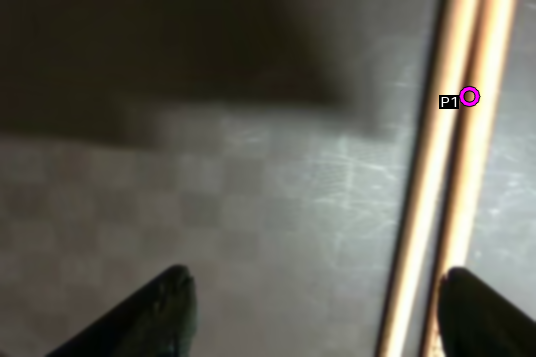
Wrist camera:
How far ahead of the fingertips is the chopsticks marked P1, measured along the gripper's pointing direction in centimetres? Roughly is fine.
4cm
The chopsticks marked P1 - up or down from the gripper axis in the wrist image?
up
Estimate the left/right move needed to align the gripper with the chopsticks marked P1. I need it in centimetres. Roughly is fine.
right 4cm
